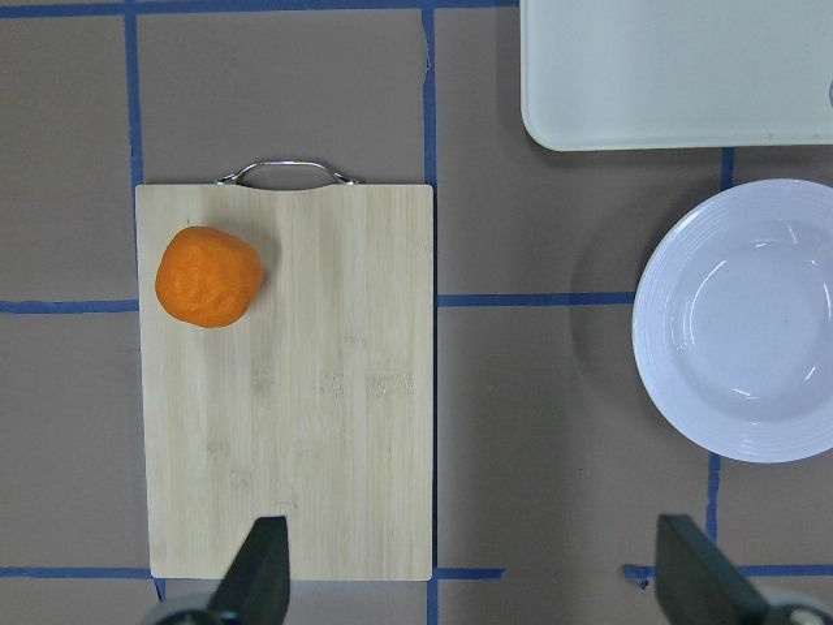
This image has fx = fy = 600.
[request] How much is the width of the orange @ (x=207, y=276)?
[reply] 7.0 centimeters
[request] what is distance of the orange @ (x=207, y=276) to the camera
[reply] 42.3 centimeters
